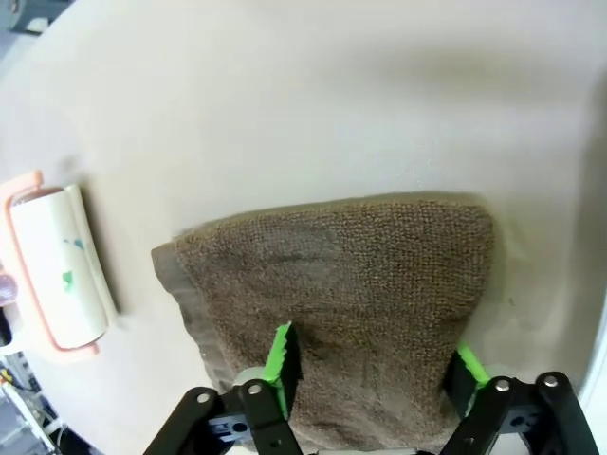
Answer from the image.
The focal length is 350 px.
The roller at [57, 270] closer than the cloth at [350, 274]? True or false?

False.

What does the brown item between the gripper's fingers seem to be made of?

Terry cloth fabric

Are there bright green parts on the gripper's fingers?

Yes, bright green tips

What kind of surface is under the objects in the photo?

A plain, off-white tabletop

